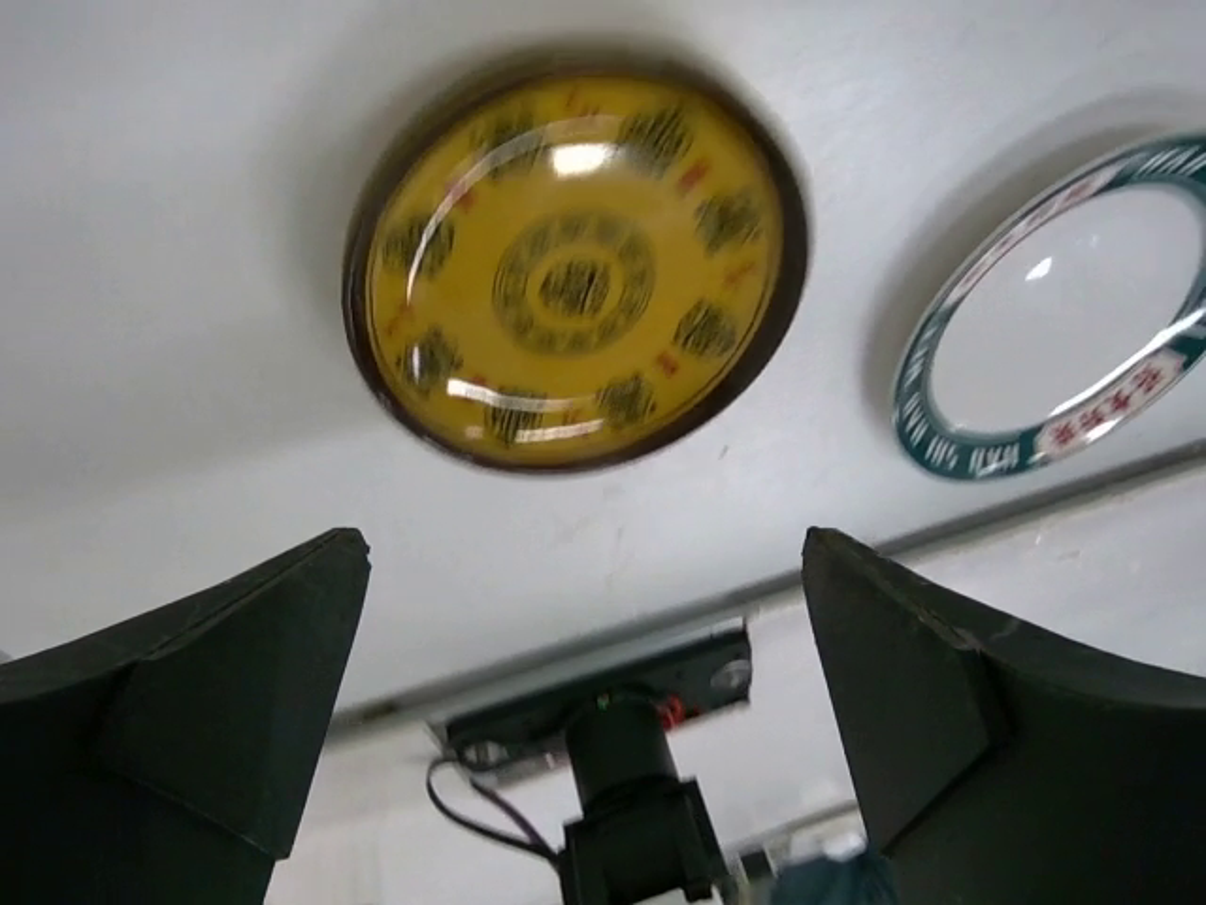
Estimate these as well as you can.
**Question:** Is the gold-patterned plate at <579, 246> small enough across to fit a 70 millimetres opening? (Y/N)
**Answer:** N.

